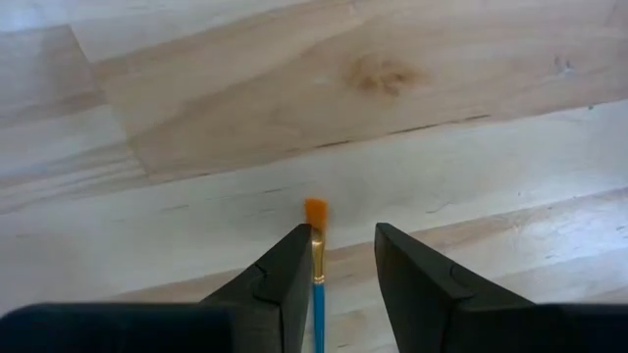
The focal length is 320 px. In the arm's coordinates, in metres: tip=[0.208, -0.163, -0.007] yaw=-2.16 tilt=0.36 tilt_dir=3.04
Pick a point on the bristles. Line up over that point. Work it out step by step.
Bristles: pixel (316, 212)
Going straight down, the gripper lands at: (340, 218)
Offset right in the image ≈ -0.009 m
Offset up in the image ≈ 0.005 m
Image right, in the arm's axes = (cos(yaw), sin(yaw)) = (cos(-2.16), sin(-2.16)) = (-0.556, -0.831)
Image up, in the arm's axes = (-sin(yaw), cos(yaw)) = (0.831, -0.556)
Move = offset right · image right + offset up · image up = -0.009 · (-0.556, -0.831) + 0.005 · (0.831, -0.556) = (0.009, 0.005) m
New position = tip + move = (0.208, -0.163) + (0.009, 0.005) = (0.217, -0.158) m
Distance to move = √(0.009² + 0.005²) = 0.010 m
Lined up before the move (within 0.02 m)? 0.010 < 0.02, so yes
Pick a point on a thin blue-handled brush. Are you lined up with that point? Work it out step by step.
Thin blue-handled brush: pixel (319, 295)
Going straight down, the gripper lands at: (340, 218)
Offset right in the image ≈ -0.009 m
Offset up in the image ≈ -0.043 m
Image right, in the arm's axes = (cos(yaw), sin(yaw)) = (cos(-2.16), sin(-2.16)) = (-0.556, -0.831)
Image up, in the arm's axes = (-sin(yaw), cos(yaw)) = (0.831, -0.556)
Move = offset right · image right + offset up · image up = -0.009 · (-0.556, -0.831) + (-0.043) · (0.831, -0.556) = (-0.031, 0.031) m
New position = tip + move = (0.208, -0.163) + (-0.031, 0.031) = (0.177, -0.132) m
Distance to move = √((-0.031)² + 0.031²) = 0.044 m
Lined up (within 0.02 m)? 0.044 ≥ 0.02, so no
